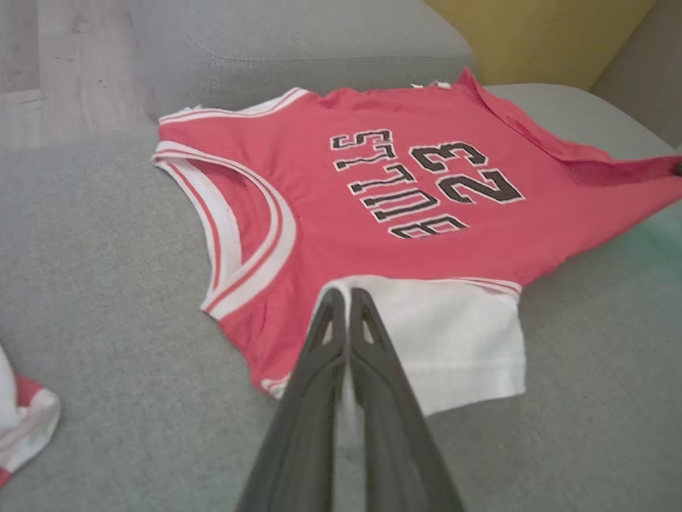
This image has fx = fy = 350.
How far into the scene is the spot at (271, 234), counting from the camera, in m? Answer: Approximately 0.236 metres
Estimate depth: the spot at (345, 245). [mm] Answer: Approximately 241 millimetres
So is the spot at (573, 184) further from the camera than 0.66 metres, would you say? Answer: No
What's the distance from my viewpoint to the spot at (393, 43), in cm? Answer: Approximately 59.0 centimetres
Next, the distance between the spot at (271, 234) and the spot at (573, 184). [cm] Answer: Approximately 30.9 centimetres
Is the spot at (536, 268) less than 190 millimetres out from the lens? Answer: No
